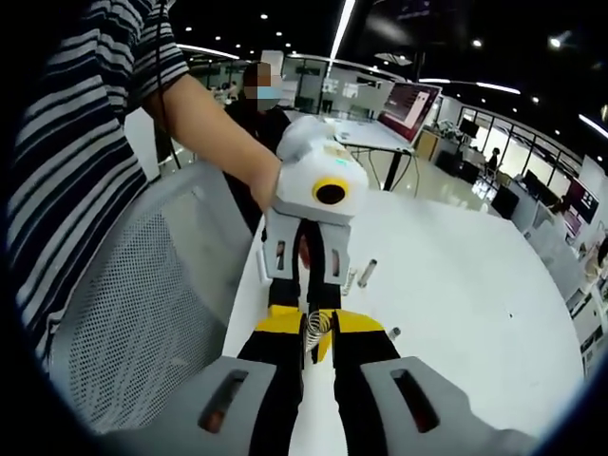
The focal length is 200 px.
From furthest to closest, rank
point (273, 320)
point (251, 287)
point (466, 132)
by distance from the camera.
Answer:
point (466, 132) → point (251, 287) → point (273, 320)

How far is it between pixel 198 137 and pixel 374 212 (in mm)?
443

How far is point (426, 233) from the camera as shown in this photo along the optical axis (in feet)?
1.557

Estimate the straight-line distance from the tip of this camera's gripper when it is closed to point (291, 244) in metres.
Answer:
0.068

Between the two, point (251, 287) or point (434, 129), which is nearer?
point (251, 287)

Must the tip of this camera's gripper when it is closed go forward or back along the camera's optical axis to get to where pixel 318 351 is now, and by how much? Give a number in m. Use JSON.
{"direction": "forward", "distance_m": 0.023}

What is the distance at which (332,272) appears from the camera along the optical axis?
173 millimetres

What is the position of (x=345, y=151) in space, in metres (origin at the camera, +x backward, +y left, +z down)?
(-0.155, -0.027, -0.061)

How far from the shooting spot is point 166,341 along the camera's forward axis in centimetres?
15.8

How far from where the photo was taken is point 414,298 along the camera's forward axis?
1.004ft

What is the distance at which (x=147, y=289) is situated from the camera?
15.8 cm

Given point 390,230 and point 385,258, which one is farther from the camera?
point 390,230

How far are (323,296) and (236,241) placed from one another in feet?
0.743

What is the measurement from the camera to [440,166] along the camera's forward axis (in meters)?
4.113

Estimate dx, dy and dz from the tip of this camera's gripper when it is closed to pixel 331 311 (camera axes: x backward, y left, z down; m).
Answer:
(-0.031, -0.012, 0.009)

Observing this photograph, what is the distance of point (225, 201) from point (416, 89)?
731 mm

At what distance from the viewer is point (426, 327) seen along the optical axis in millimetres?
259

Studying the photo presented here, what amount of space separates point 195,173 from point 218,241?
11.2cm

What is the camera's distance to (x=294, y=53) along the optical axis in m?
4.176

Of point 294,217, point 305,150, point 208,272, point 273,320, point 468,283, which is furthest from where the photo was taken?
point 468,283

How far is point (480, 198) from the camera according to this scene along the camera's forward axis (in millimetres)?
3332

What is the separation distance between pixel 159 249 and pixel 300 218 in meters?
0.172

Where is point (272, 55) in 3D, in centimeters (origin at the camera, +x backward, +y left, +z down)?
(-418.0, 115.1, -490.4)

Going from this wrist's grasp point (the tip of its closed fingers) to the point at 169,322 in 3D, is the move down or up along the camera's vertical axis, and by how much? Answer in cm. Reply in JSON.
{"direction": "down", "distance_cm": 5.2}

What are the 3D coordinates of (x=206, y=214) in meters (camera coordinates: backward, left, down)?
(-0.272, 0.158, -0.017)

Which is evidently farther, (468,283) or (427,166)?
(427,166)

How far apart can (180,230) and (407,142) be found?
661mm
